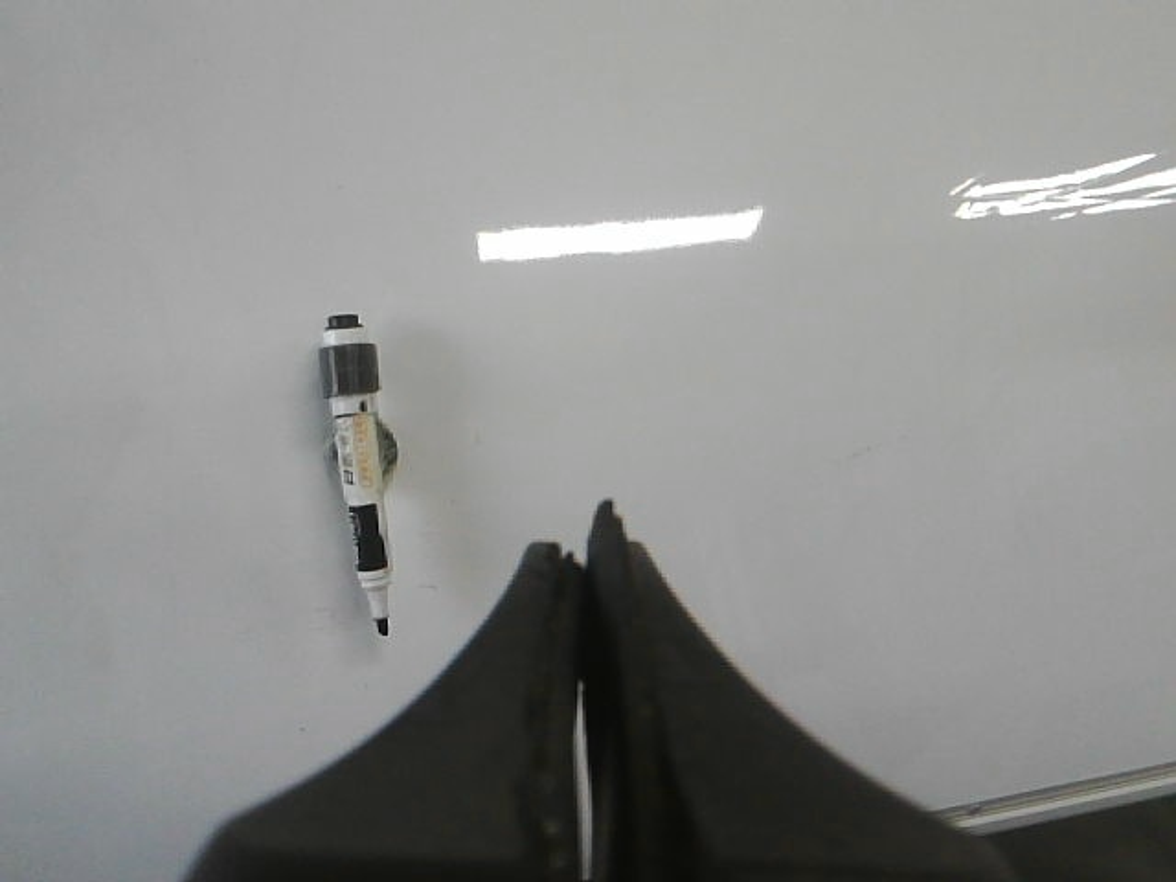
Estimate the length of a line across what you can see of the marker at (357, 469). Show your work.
Actual size ≈ 13.5 cm
Endpoints: (344, 314), (371, 616)
Apparent size = sqrt((371 - 344)^2 + (616 - 314)^2) = 303 px
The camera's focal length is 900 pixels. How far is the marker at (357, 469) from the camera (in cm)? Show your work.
Depth = focal length * actual size / apparent size = 900 * 13.5 / 303 = 40.1 cm
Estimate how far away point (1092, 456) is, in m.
0.465
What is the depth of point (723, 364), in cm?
43.5
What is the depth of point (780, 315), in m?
0.437
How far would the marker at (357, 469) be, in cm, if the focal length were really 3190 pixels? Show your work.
Depth = focal length * actual size / apparent size = 3190 * 13.5 / 303 = 142.1 cm
